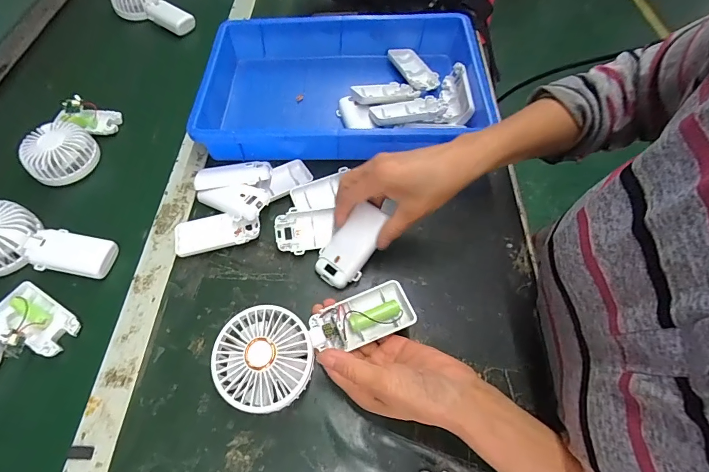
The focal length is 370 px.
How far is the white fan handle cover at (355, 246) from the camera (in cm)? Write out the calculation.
Edge pixels: (374, 205), (328, 284)
Actual size ≈ 9.6 cm
Apparent size = √((374 − 328)² + (284 − 205)²) = 91 px
Distance = focal length × actual size / apparent size = 370 × 9.6 / 91 = 39.0 cm
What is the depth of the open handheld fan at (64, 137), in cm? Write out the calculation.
Edge pixels: (38, 182), (119, 111)
Actual size ≈ 14.8 cm
Apparent size = √((119 − 38)² + (182 − 111)²) = 108 px
Distance = focal length × actual size / apparent size = 370 × 14.8 / 108 = 50.7 cm
